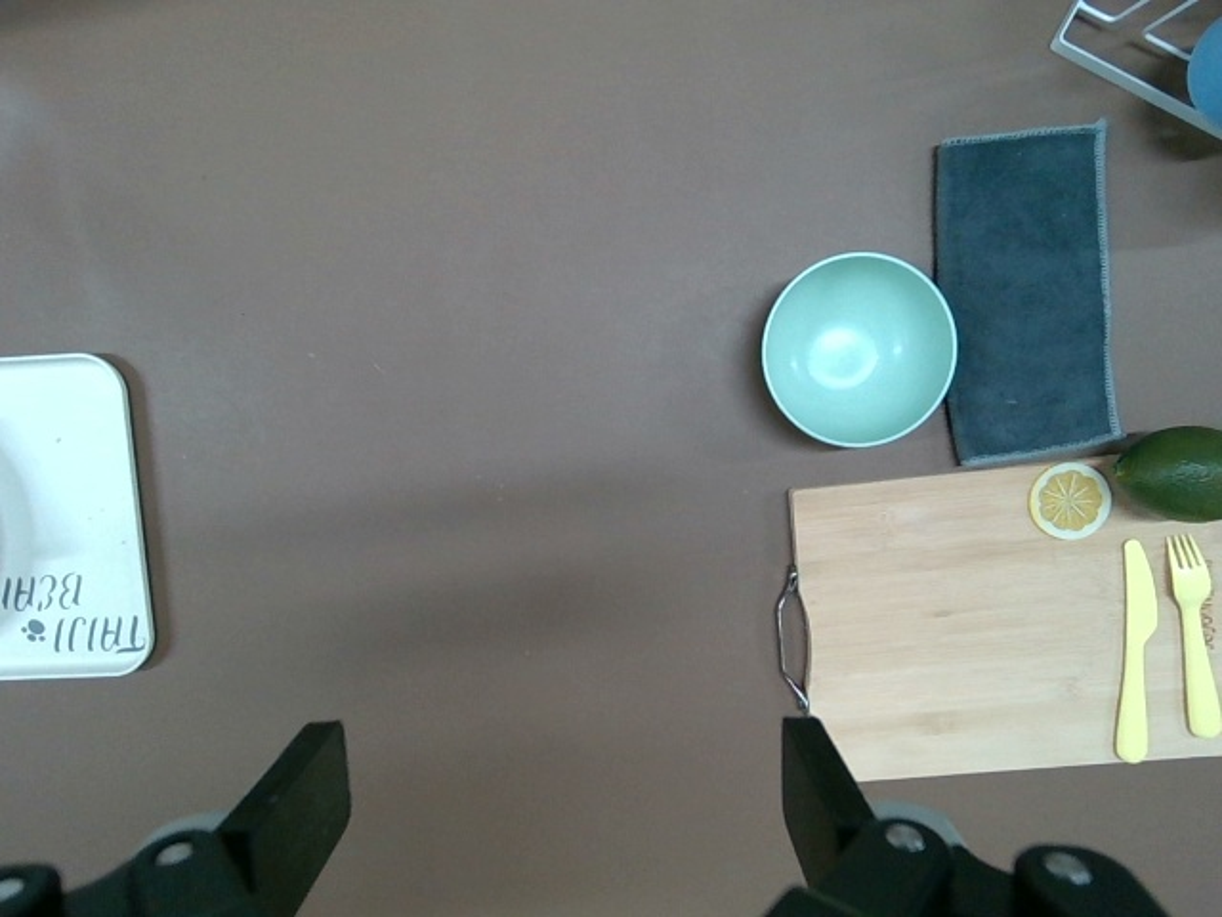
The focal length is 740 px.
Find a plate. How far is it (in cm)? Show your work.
Location: (73, 572)
Endpoints: (77, 354), (77, 677)
Size in the image = 677 - 354 = 323 px
Actual size ≈ 26.7 cm
Distance from the camera = focal length · actual size / size in the image = 740 · 26.7 / 323 = 61.2 cm
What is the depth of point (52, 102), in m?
0.573
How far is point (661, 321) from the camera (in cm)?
56.3
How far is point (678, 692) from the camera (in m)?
0.589
